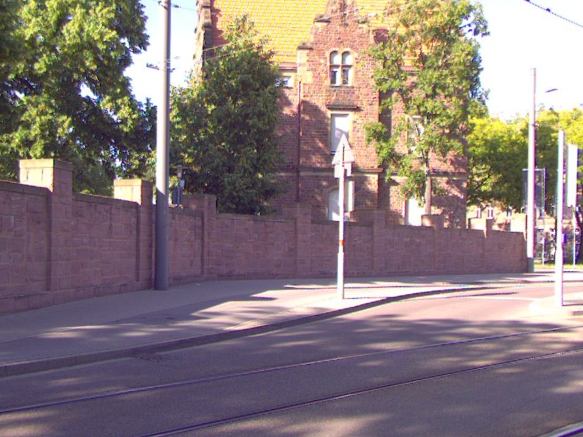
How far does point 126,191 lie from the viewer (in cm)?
1628

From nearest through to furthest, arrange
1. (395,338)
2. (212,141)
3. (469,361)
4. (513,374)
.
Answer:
(513,374) < (469,361) < (395,338) < (212,141)

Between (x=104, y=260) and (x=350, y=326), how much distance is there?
597 cm

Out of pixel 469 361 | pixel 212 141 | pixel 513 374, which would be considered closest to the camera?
pixel 513 374

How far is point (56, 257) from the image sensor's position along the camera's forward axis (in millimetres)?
12545

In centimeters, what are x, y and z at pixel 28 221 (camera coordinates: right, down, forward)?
(-483, 3, 1178)

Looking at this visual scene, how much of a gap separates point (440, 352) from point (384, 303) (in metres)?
6.95

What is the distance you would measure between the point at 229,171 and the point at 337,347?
16.2 meters

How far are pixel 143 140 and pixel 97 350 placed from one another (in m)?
28.9

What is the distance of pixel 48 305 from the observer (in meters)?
11.6

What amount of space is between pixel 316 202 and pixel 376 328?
32826mm

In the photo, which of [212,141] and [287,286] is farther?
[212,141]

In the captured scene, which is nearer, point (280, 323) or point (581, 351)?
point (581, 351)

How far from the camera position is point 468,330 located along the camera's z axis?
40.7 feet

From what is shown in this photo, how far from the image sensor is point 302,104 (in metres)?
44.4

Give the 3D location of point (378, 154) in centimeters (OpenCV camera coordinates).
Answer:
(554, -402, 4626)

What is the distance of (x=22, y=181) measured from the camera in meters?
11.5

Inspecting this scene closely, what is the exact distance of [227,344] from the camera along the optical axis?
9600 millimetres

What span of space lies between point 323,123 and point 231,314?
110ft

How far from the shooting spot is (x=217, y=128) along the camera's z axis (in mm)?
26087

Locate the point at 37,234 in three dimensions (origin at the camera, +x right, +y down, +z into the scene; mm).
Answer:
(-4747, 281, 11986)

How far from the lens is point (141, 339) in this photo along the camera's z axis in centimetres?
914

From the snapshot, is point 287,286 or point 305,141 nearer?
point 287,286
